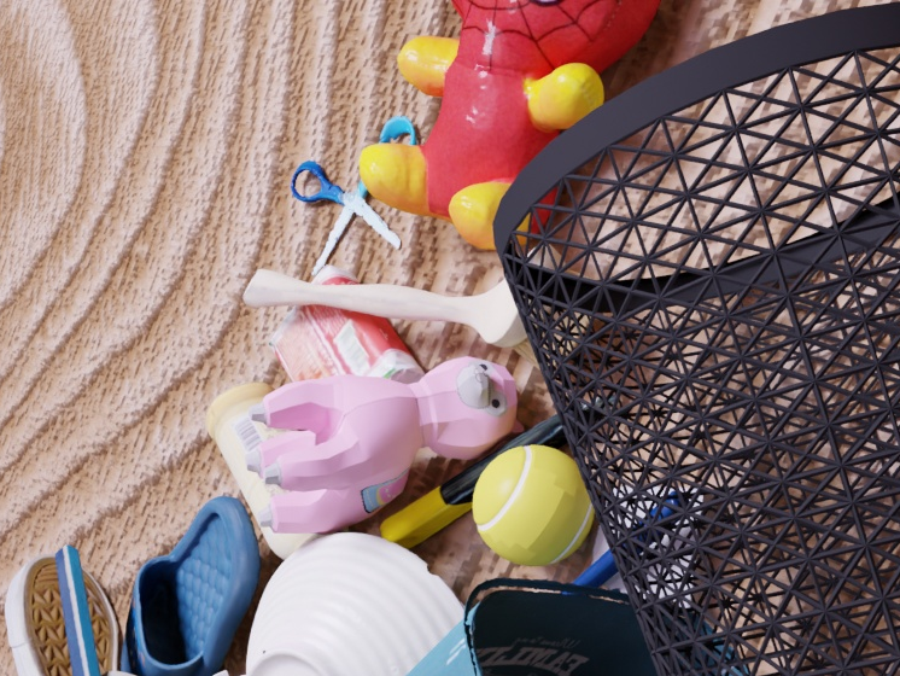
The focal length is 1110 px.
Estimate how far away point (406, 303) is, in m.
0.63
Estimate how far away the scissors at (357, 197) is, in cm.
78.2
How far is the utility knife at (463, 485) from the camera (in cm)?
64.3
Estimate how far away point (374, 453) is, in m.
0.62
